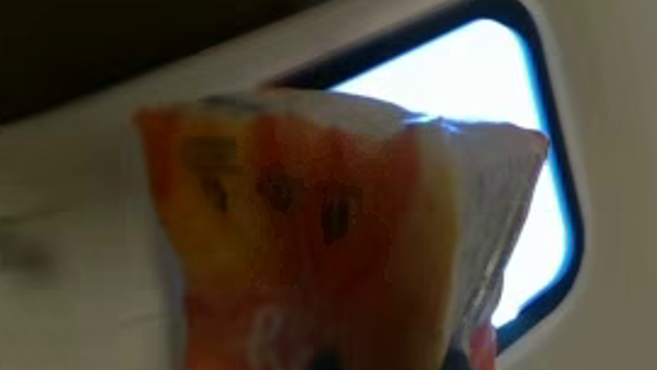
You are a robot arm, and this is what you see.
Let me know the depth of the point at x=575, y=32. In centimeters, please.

20.8 cm or so.

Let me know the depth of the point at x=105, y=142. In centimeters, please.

13.0 cm or so.

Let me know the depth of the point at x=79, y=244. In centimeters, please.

13.4 cm or so.

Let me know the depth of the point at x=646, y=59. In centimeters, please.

20.2 cm or so.

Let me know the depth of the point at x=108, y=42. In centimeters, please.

18.7 cm or so.

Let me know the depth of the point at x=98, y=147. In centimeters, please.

13.0 cm or so.

